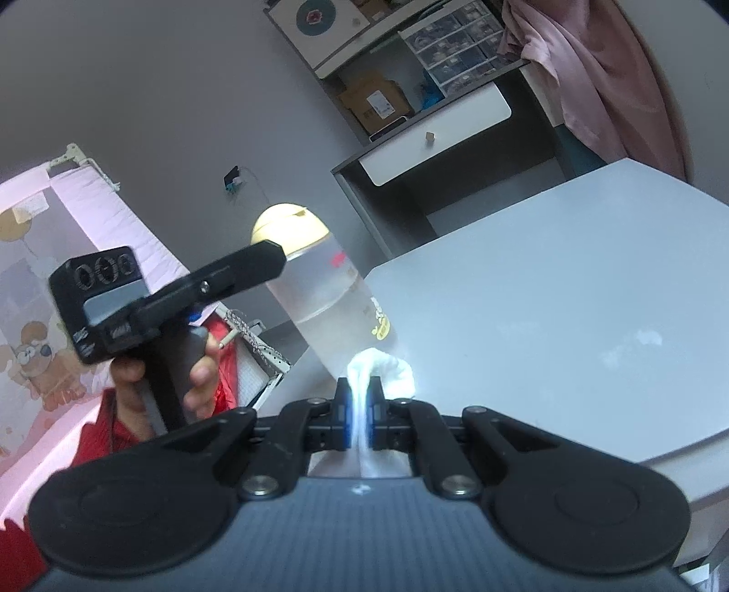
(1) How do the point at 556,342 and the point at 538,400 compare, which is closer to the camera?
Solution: The point at 538,400.
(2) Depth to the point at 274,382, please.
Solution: ~794 mm.
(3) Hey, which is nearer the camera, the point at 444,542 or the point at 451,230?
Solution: The point at 444,542.
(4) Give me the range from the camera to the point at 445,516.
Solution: ~46 mm.
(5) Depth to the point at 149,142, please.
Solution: ~2091 mm.
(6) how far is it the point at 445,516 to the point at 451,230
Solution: ~1816 mm.
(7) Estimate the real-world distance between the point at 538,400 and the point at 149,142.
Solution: ~2983 mm.
